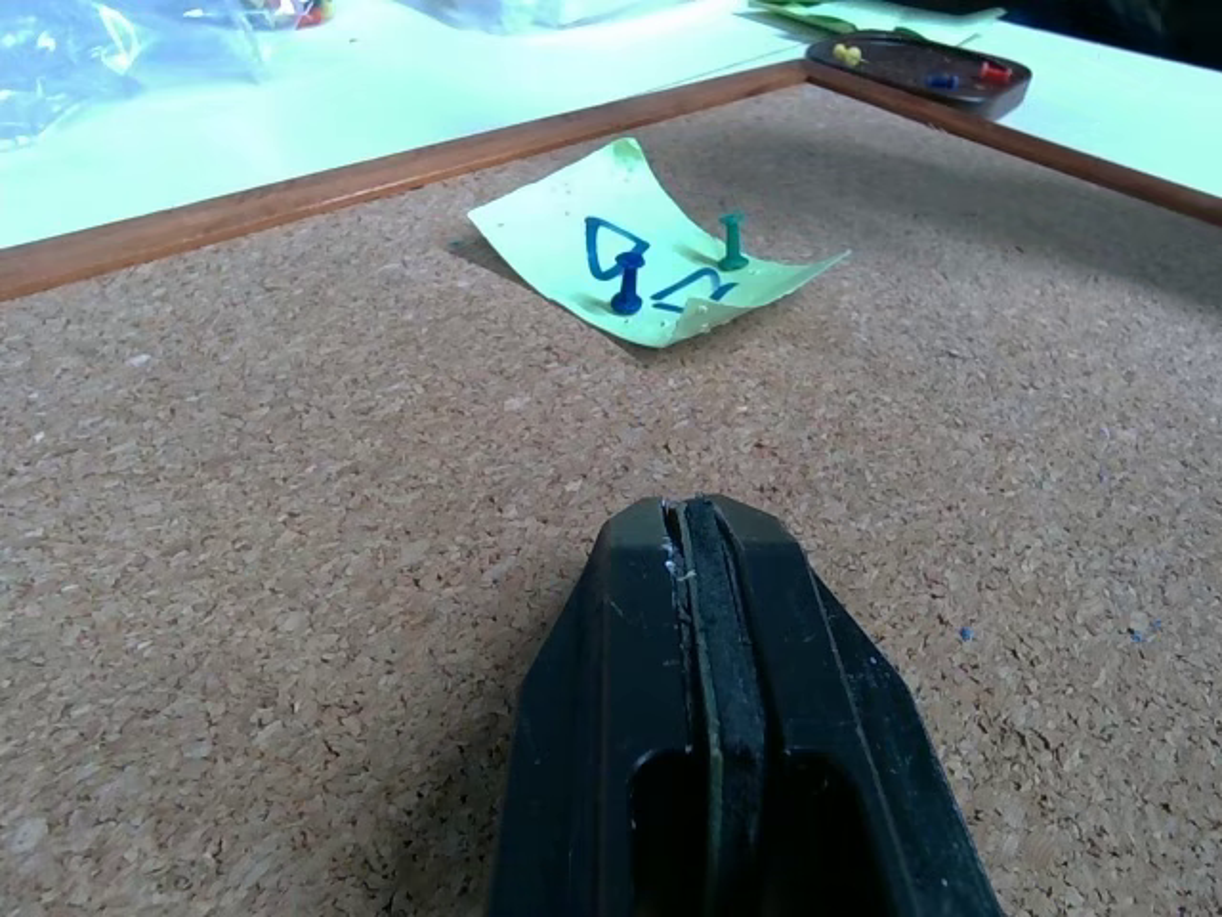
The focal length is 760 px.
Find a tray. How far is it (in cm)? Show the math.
Pixel: (923, 71)
Opposite edges: (835, 36), (1022, 98)
Apparent size = √((1022 - 835)² + (98 - 36)²) = 197 px
Actual size ≈ 9.2 cm
Distance = focal length × actual size / apparent size = 760 × 9.2 / 197 = 35.5 cm
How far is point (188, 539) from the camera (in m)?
0.11
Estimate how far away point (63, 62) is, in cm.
25.3
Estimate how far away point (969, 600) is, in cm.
11.4
